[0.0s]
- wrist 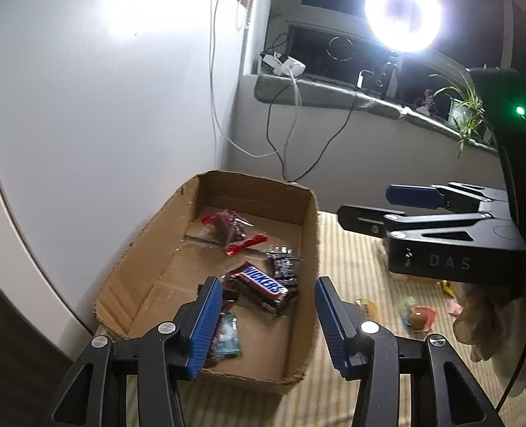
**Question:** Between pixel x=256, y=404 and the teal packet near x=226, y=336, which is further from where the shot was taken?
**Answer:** The teal packet near x=226, y=336.

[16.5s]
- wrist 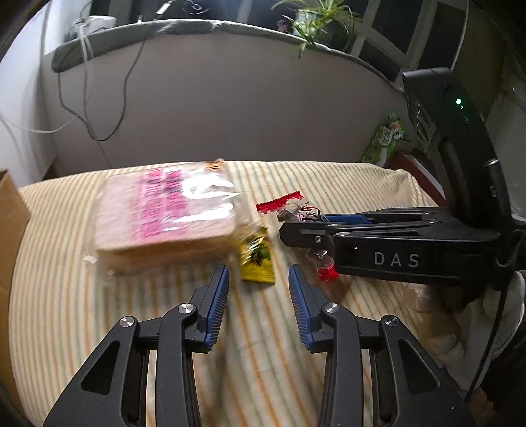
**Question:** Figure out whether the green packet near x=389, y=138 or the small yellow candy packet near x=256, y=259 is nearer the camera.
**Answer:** The small yellow candy packet.

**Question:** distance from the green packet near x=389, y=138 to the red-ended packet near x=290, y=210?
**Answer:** 79.1 cm.

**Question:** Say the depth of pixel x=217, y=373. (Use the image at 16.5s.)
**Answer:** 9.5 cm.

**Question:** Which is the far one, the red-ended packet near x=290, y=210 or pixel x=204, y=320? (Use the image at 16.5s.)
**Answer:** The red-ended packet near x=290, y=210.

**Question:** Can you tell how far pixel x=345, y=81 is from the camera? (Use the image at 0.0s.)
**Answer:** 121.6 cm.

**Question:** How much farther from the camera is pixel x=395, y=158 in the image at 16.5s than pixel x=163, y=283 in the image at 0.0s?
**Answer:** 46.2 cm.

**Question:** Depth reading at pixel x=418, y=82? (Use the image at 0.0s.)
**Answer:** 102.5 cm.

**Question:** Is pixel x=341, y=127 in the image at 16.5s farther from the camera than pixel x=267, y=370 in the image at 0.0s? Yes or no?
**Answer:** Yes.

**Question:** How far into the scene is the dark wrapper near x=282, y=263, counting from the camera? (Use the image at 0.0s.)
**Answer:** 27.0 cm.

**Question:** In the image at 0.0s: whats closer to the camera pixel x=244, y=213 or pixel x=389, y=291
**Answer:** Pixel x=389, y=291.

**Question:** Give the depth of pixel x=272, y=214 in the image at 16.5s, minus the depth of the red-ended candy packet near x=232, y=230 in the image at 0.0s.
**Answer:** -8.7 cm.

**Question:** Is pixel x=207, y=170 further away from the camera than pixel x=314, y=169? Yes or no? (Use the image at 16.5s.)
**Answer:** No.

